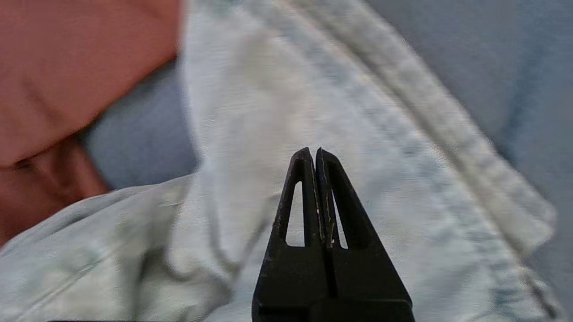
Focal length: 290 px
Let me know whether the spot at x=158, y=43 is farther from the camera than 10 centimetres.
Yes.

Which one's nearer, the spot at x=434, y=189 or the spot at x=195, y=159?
The spot at x=434, y=189.

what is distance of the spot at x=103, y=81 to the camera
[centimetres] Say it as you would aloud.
Nineteen centimetres.

